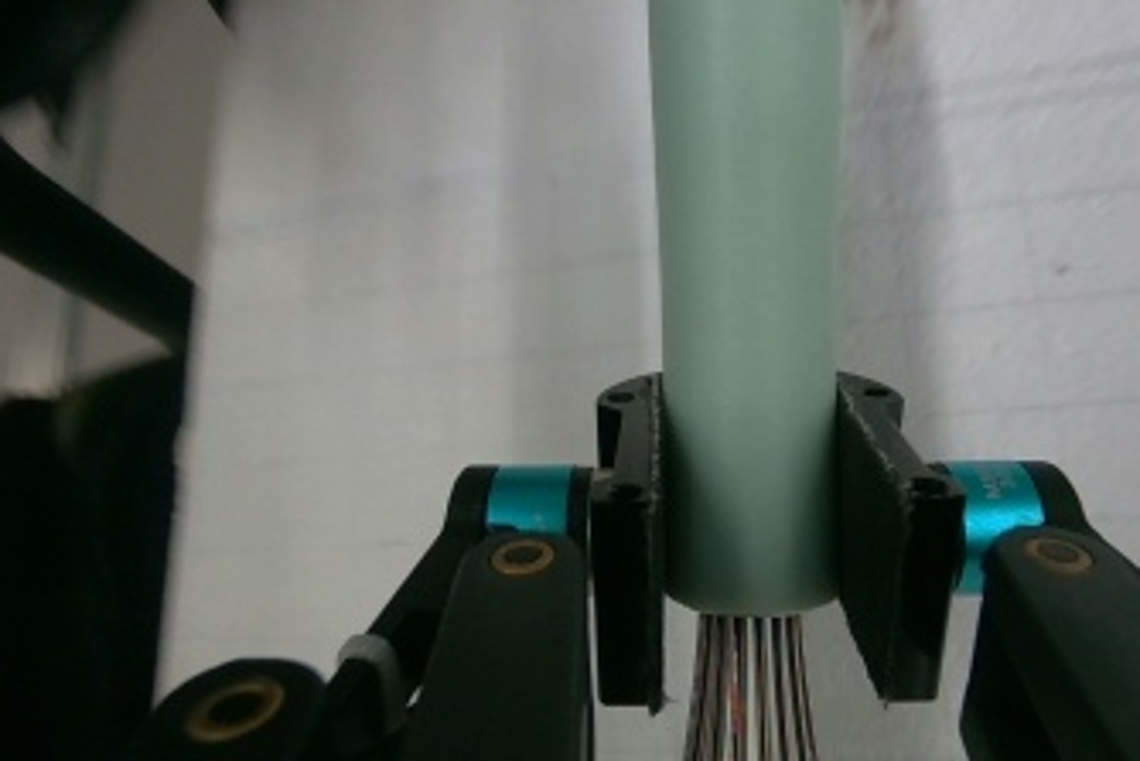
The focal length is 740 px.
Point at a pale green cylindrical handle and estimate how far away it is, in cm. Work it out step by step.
Location: (742, 52)
Edges: (667, 307), (831, 307)
Size in the image = 831 - 667 = 164 px
True size ~ 1.9 cm
Depth = focal length * true size / size in the image = 740 * 1.9 / 164 = 8.6 cm
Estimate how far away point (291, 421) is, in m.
0.174
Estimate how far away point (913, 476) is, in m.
0.074
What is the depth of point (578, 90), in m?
0.169
